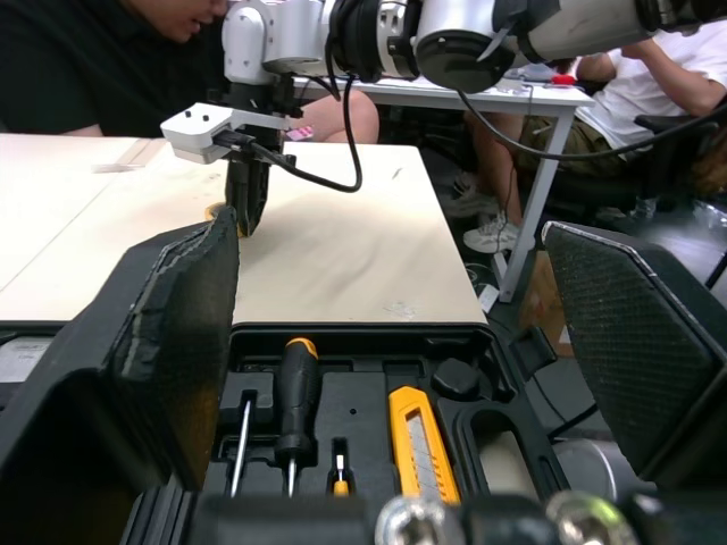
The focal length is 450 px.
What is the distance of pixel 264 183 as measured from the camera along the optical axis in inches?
16.66

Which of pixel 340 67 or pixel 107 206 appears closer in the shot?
pixel 340 67

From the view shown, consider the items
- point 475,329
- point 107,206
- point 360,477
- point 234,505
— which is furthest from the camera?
point 107,206

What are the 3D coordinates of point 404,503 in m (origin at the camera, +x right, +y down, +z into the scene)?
(0.005, 0.027, 0.050)

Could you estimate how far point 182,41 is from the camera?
2.527ft

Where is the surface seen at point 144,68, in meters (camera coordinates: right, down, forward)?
(-0.386, -0.356, 0.790)

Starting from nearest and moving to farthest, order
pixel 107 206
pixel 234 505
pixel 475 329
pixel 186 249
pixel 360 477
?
pixel 234 505 < pixel 186 249 < pixel 360 477 < pixel 475 329 < pixel 107 206

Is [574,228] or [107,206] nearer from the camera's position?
[574,228]

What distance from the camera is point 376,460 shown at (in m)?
0.241

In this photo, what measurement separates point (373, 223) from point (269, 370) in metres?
0.252

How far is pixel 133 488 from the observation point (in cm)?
6.5

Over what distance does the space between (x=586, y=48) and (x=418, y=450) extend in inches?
10.70

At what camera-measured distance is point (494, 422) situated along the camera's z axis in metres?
0.259

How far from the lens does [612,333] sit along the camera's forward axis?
0.248 feet

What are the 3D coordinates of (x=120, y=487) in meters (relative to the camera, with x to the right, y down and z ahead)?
(-0.035, 0.032, 0.064)

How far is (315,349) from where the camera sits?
0.982ft

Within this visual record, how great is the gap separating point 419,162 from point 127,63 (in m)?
0.536

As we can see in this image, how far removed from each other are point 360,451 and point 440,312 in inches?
6.36

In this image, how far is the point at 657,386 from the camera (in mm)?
65

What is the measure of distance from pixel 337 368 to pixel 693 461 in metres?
0.252

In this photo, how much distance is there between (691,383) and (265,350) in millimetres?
266

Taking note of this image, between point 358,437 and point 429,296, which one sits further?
point 429,296

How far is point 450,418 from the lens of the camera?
257 mm
